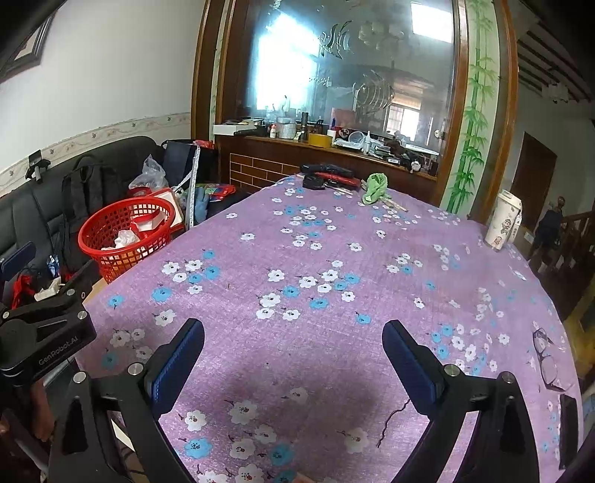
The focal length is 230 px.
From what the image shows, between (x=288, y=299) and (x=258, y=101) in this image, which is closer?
(x=288, y=299)

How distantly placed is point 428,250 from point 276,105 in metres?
1.158

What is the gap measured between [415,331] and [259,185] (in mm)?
1101

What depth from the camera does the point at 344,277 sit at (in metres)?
0.336

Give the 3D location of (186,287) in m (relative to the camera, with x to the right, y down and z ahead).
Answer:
(-0.142, 0.042, 0.279)

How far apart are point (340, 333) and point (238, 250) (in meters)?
0.208

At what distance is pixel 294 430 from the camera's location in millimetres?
154

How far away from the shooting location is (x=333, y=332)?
0.829 feet

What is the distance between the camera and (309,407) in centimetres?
17.6

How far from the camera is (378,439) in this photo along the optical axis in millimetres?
146

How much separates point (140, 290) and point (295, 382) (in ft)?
0.755

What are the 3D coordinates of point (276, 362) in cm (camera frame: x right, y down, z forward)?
(-1.7, 10.7, 21.3)

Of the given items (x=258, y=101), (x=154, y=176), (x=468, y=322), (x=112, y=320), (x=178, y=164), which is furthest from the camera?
(x=258, y=101)

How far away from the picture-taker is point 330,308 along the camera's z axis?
282 mm

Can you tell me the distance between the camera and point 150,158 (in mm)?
945

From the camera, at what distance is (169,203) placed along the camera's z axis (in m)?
0.406

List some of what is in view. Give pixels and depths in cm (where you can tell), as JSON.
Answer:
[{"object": "purple flowered tablecloth", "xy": [334, 279], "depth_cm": 33.0}, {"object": "crumpled green cloth", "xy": [376, 187], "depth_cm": 63.7}, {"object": "white printed cup", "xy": [504, 219]}]

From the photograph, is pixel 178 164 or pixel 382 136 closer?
pixel 382 136
